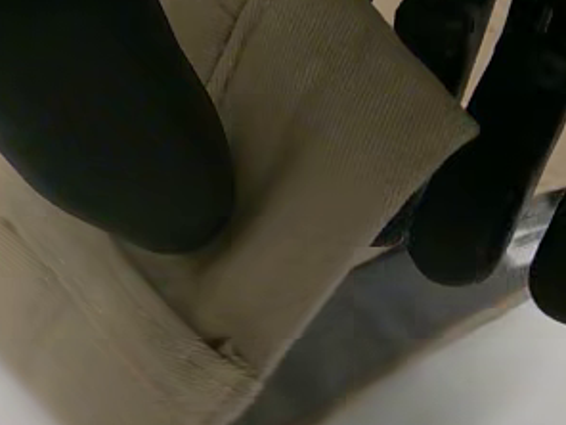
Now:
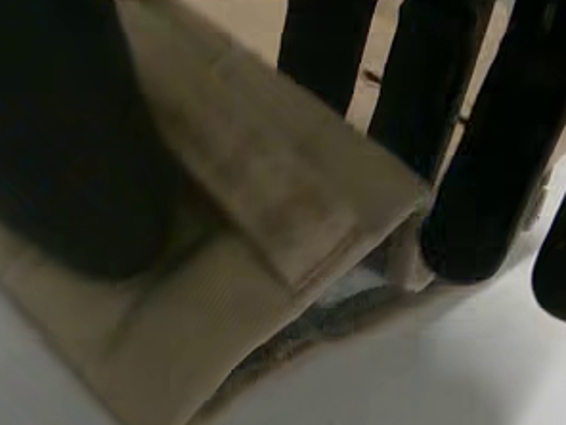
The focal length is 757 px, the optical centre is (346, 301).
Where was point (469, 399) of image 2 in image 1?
out of view
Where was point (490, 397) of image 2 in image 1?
out of view
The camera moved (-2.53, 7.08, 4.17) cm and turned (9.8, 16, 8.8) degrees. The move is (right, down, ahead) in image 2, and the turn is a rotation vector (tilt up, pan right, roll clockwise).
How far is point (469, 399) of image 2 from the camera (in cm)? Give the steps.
Match in image 1: out of view, so can't triangulate
Depth ~ 16.4 cm
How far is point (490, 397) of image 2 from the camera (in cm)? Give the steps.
Match in image 1: out of view, so can't triangulate
Depth ~ 17.0 cm
